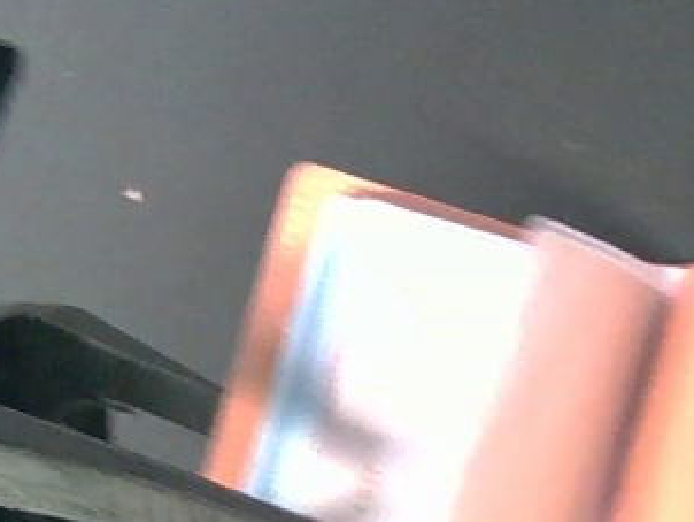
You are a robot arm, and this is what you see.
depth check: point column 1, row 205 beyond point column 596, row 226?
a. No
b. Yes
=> b. Yes
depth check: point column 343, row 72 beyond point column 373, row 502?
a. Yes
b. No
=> a. Yes
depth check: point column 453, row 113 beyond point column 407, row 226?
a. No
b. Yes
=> b. Yes
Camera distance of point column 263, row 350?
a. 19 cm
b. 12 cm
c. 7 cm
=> a. 19 cm
